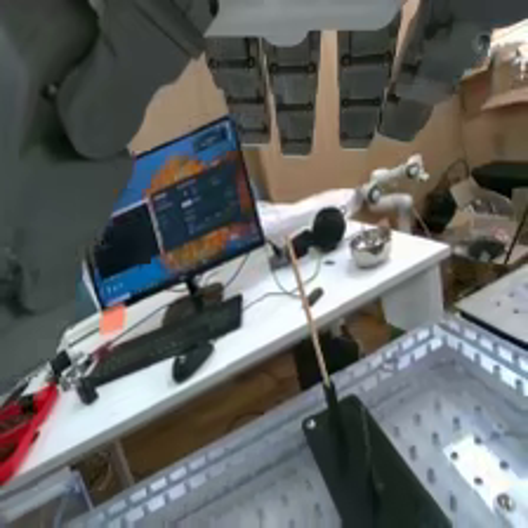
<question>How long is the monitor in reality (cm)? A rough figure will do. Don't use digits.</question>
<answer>Fifty-one centimetres.</answer>
